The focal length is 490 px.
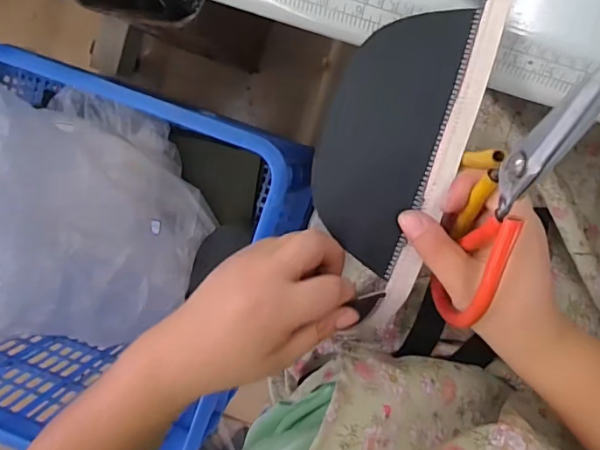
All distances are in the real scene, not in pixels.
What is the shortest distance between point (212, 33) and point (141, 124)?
0.32 meters

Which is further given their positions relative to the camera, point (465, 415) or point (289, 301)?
point (465, 415)

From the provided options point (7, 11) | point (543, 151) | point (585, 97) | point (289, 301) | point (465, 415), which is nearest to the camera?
point (585, 97)

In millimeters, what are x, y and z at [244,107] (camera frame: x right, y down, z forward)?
(-121, -259, 1078)

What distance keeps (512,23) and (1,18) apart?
1.14 metres

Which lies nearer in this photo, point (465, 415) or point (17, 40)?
point (465, 415)

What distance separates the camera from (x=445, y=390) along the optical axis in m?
0.34

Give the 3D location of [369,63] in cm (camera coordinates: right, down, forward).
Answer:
(4.6, -10.8, 32.1)

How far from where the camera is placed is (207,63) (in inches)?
43.77

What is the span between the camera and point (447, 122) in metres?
0.29

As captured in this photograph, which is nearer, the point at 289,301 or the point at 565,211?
the point at 289,301

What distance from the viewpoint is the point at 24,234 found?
1.951 ft

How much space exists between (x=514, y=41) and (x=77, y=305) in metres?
0.64

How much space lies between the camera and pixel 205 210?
2.576 feet

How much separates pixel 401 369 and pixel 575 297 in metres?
0.24

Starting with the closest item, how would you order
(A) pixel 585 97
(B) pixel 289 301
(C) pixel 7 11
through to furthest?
(A) pixel 585 97
(B) pixel 289 301
(C) pixel 7 11

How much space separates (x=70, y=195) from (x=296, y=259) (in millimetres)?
450

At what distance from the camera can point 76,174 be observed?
0.64 meters

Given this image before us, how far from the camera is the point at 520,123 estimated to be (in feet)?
1.49

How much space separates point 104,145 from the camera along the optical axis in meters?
0.78

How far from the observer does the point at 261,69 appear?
1.06 m

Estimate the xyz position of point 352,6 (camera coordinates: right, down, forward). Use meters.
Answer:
(0.035, -0.148, 0.326)

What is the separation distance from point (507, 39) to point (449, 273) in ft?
0.52
